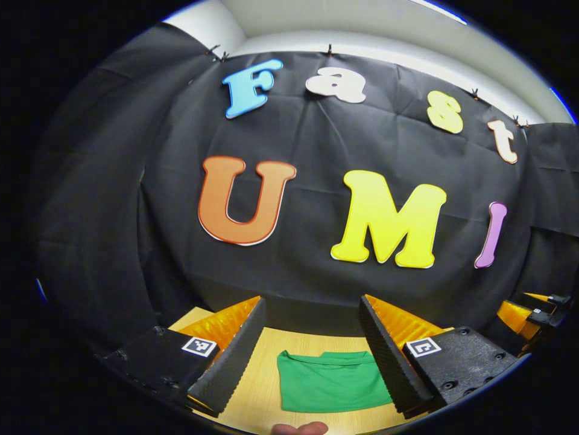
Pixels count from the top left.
estimated depth of the surface at (x=468, y=212) (meters):
0.45
the surface at (x=358, y=178) observed depth (meters):
0.53
measured depth of the surface at (x=162, y=226) (meters):
0.56
the surface at (x=316, y=263) depth (meters):
0.54
distance from camera to the surface at (x=408, y=134) (meters):
0.52
spatial distance the surface at (x=162, y=226) to the surface at (x=275, y=144) (meters):
0.49
range to the surface at (x=215, y=133) (meters):
0.59
